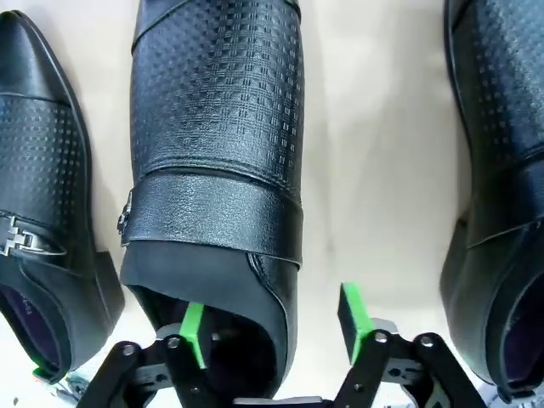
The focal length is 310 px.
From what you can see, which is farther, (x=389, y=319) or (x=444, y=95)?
(x=389, y=319)

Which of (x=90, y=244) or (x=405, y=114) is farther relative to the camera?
(x=90, y=244)

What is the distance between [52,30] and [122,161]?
113mm

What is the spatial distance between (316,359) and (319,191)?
156mm

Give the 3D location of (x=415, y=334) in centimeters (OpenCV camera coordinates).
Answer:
(11.6, 10.2, 21.9)

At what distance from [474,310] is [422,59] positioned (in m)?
0.130

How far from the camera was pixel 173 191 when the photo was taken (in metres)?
0.100

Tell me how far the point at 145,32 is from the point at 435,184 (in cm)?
17.9

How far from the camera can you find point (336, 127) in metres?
0.159

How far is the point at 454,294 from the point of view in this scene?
154 mm

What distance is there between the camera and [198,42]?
0.385ft

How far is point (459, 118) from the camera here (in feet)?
0.477

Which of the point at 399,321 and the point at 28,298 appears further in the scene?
the point at 399,321

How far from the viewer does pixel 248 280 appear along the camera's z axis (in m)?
0.098

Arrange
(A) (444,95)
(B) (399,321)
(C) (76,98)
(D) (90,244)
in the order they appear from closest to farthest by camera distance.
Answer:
1. (A) (444,95)
2. (C) (76,98)
3. (D) (90,244)
4. (B) (399,321)

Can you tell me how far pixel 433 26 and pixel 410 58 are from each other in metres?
0.023

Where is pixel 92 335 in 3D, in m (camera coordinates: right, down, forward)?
(-0.136, 0.096, 0.193)

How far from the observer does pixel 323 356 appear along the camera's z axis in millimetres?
242

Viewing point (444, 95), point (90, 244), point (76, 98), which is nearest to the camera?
point (444, 95)

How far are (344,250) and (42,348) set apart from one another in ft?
0.798

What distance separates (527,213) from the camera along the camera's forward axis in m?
0.089

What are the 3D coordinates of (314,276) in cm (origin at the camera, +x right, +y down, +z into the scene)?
(2.8, 4.5, 20.4)

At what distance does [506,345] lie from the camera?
4.08 inches
